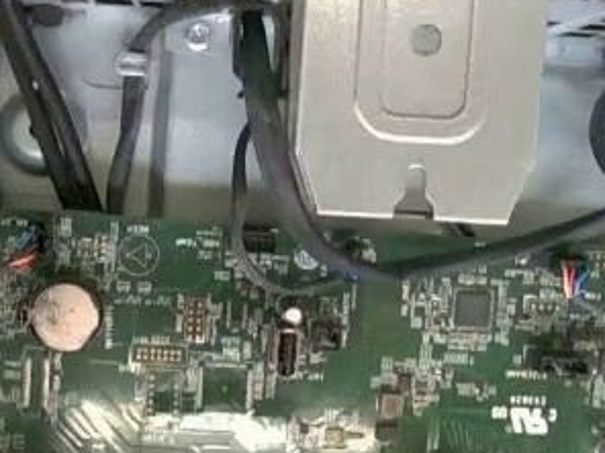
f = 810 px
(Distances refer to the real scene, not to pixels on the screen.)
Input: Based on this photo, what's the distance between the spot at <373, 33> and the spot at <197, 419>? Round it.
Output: roughly 0.14 metres
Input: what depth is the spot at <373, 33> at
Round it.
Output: Close to 0.16 metres.
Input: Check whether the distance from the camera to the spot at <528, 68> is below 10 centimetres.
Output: no
